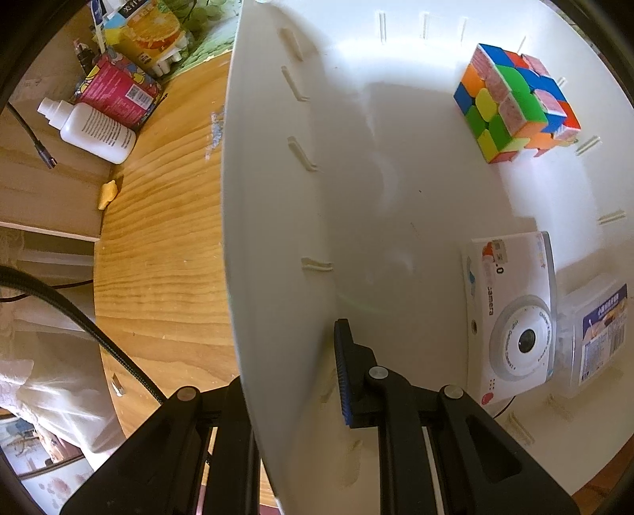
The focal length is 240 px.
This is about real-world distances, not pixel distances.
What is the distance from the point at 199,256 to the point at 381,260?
0.218 metres

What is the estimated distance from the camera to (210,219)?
28.5 centimetres

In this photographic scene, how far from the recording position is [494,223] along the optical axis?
0.209 metres

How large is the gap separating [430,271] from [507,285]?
0.080 m

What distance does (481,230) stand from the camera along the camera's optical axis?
0.696ft

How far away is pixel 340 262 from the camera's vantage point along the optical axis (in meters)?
0.239

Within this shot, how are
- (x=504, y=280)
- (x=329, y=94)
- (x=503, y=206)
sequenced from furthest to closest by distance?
1. (x=329, y=94)
2. (x=503, y=206)
3. (x=504, y=280)

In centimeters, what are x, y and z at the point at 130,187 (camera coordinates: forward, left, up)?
(33.6, 34.3, 14.3)

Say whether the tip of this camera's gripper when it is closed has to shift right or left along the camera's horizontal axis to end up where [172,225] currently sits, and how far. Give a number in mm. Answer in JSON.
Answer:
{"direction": "left", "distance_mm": 203}

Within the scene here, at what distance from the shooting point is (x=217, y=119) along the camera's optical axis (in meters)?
0.298

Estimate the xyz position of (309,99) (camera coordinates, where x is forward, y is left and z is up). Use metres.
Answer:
(0.259, 0.009, 0.211)

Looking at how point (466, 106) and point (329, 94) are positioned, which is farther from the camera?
point (329, 94)

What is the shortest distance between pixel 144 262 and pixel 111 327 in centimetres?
17.1

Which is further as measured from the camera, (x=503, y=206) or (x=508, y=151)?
(x=503, y=206)

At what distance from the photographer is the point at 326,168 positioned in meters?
0.249

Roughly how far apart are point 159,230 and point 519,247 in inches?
17.56

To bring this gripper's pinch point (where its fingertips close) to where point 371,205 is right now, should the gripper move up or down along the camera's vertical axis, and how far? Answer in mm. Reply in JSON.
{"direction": "up", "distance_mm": 96}

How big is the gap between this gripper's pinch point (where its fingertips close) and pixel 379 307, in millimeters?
114

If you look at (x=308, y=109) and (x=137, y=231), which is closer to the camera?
(x=308, y=109)

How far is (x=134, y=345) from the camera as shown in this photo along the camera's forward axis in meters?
0.312

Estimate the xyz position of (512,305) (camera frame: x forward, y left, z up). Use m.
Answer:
(0.166, -0.176, -0.036)

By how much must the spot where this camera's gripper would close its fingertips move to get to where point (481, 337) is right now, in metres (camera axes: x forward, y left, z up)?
(0.043, -0.145, -0.028)

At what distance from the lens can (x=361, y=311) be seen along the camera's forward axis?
230 mm

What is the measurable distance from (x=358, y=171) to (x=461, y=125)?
14.8 cm

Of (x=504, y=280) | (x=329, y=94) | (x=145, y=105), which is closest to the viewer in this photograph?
(x=504, y=280)

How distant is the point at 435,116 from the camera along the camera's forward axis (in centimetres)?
22.6

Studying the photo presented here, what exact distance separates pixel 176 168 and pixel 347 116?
26.0 centimetres
